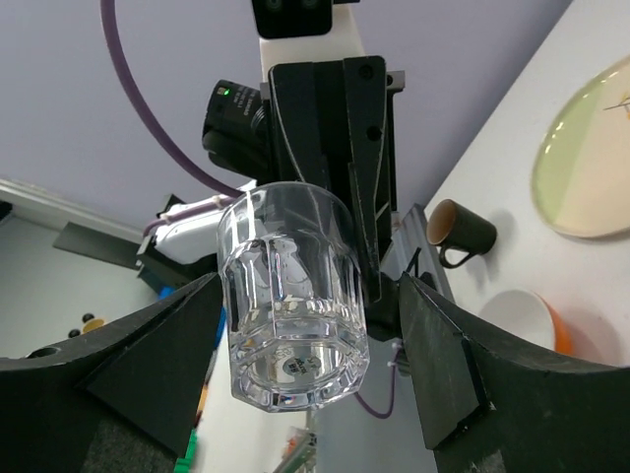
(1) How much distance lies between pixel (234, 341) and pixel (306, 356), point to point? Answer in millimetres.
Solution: approx. 23 mm
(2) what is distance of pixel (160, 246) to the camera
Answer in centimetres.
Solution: approx. 45.7 cm
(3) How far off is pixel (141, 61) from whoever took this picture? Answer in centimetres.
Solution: approx. 65.5 cm
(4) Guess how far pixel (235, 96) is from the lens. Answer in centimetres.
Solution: approx. 28.0 cm
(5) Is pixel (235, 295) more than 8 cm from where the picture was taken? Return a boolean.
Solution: true
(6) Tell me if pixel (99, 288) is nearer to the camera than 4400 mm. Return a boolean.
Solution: true
